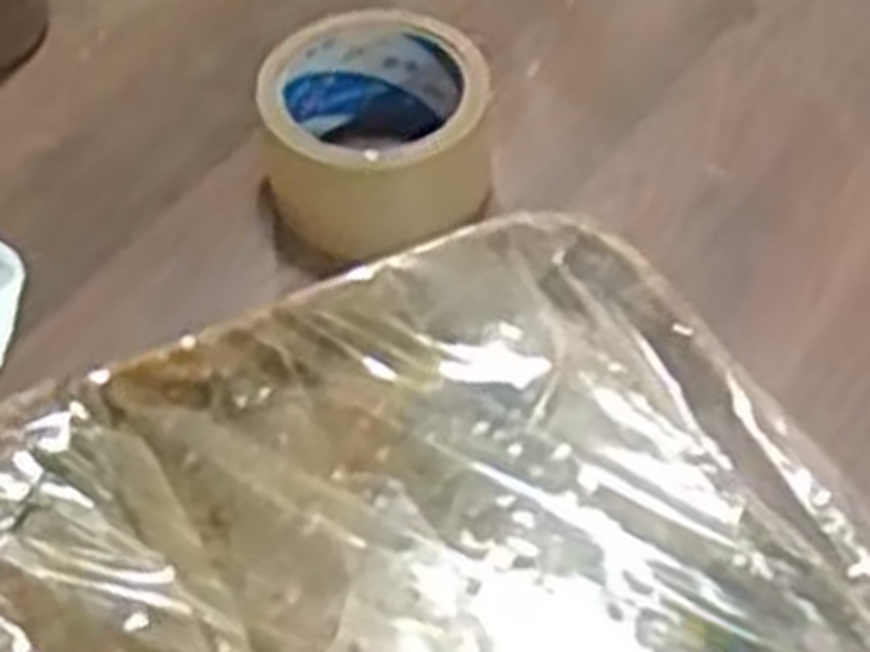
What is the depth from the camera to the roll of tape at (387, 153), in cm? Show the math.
Edge pixels: (369, 9), (369, 260)
Physical size parallel to the image plane ≈ 10.6 cm
Apparent size = 260 - 9 = 251 px
Focal length ≈ 1710 px
Distance from the camera = focal length × physical size / apparent size = 1710 × 10.6 / 251 = 72.2 cm
